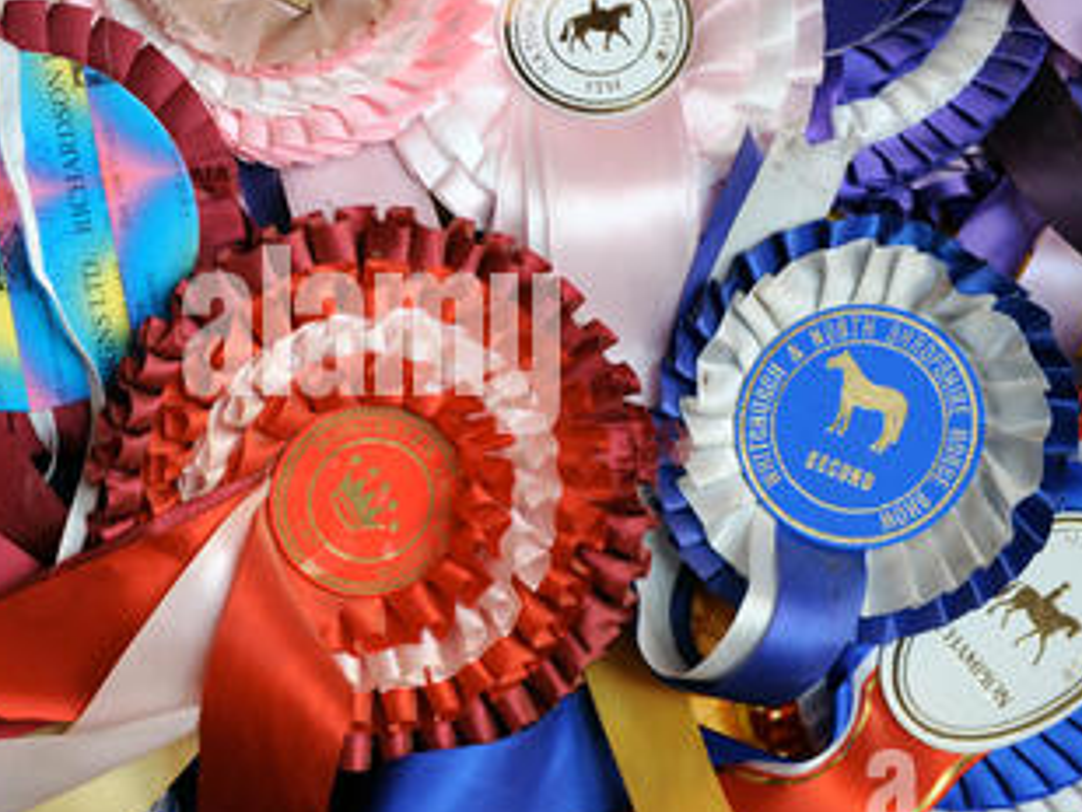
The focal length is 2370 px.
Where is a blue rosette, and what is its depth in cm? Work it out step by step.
Pixel: (849, 453)
Opposite edges: (698, 687), (975, 257)
Size in the image = √((975 - 698)² + (687 - 257)²) = 511 px
True size ≈ 12.8 cm
Depth = focal length × true size / size in the image = 2370 × 12.8 / 511 = 59.4 cm
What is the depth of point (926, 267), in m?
0.600
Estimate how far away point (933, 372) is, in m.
0.598
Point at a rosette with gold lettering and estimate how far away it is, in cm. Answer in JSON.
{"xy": [383, 505], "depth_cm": 57.0}
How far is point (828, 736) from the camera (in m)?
0.604
